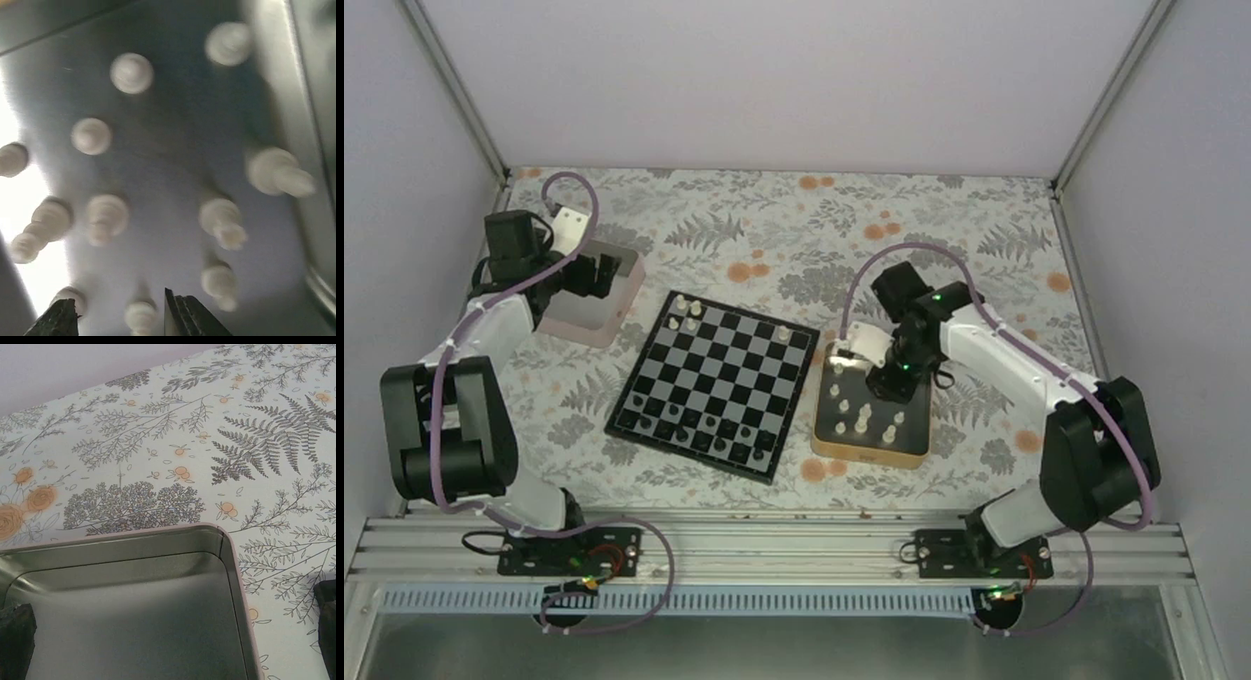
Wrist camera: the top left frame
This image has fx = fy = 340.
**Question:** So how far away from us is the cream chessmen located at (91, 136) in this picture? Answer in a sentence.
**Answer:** Along the camera's viewing axis, the cream chessmen located at (91, 136) is 14.7 cm out.

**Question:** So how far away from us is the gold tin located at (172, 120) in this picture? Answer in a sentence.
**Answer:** Along the camera's viewing axis, the gold tin located at (172, 120) is 15.1 cm out.

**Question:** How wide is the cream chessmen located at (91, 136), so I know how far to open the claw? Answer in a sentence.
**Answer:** A grasp on the cream chessmen located at (91, 136) requires a jaw opening of about 1.8 cm.

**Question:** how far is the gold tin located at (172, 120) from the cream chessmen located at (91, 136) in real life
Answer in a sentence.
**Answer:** distance from the cream chessmen located at (91, 136) to the gold tin located at (172, 120) is roughly 3.6 cm

